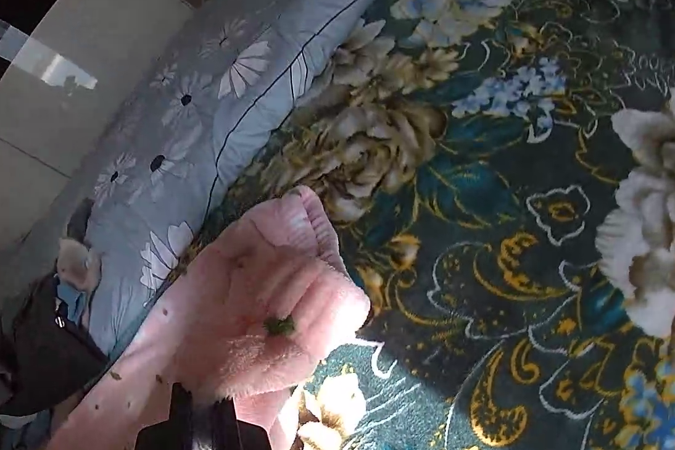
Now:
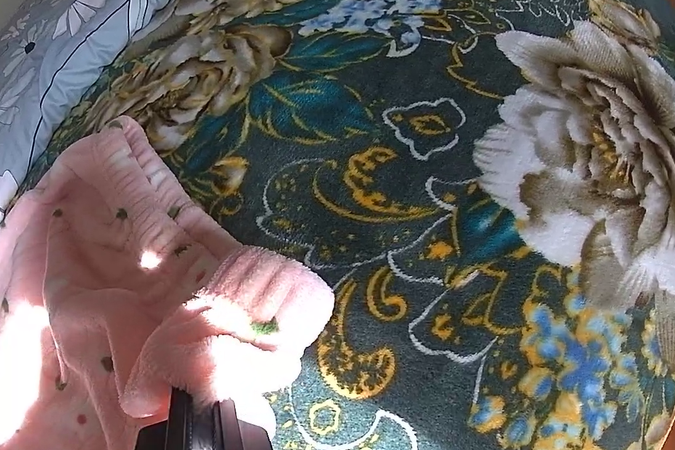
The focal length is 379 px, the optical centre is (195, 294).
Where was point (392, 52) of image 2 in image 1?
[531, 137]
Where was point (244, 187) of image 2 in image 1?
[417, 263]
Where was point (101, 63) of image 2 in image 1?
[270, 127]
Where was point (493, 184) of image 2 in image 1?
[609, 266]
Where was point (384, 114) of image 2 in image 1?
[527, 201]
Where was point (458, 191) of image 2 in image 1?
[583, 274]
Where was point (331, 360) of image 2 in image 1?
[480, 414]
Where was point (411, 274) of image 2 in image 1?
[544, 345]
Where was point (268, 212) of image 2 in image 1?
[437, 287]
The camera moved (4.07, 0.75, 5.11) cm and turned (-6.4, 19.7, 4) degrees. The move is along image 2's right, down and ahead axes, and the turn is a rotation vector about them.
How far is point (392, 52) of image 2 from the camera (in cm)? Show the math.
Match in image 1: (531, 137)
Lens distortion: too large to triangulate
Depth ≈ 20.6 cm
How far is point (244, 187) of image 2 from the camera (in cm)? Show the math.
Match in image 1: (417, 263)
Lens distortion: too large to triangulate
Depth ≈ 24.5 cm
